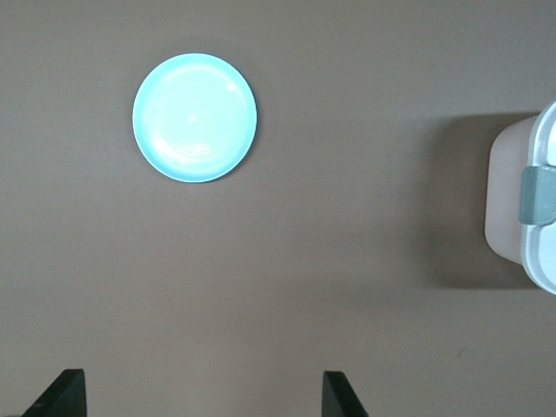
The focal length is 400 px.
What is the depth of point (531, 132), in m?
0.45
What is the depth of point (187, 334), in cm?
66.4
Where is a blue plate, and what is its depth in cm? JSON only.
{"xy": [194, 106], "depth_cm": 60.5}
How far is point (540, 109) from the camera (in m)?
0.57
